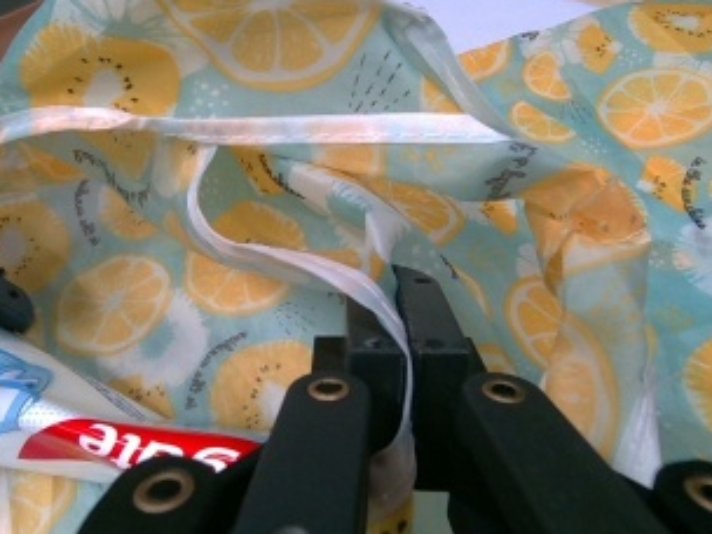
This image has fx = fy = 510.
Q: For my depth test, please say which of the point at <628, 78> and the point at <310, 73> is the farther object.
A: The point at <628, 78>.
Q: Less than 100 mm from the camera: is that where the point at <137, 282> is? Reply YES or NO.
A: NO.
Q: So how far away from us is the point at <614, 439> in this picture? Roughly is fine.
A: 136 mm.
Q: Can you tell me which is farther away, the point at <80, 366> or the point at <336, 347>?
A: The point at <80, 366>.
Q: Could you check if the point at <354, 385> is closer to the camera than 30 mm? Reply YES or NO.
A: NO.
